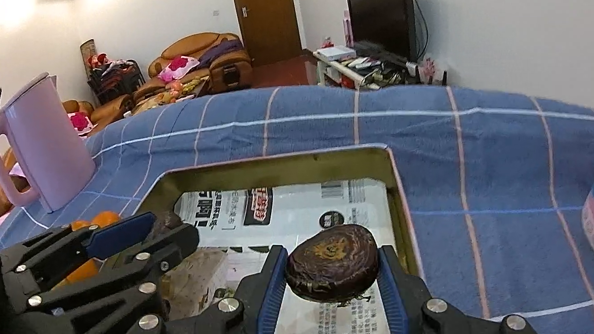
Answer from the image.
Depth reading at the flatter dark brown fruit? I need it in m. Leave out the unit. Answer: 0.104
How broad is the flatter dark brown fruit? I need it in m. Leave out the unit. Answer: 0.037
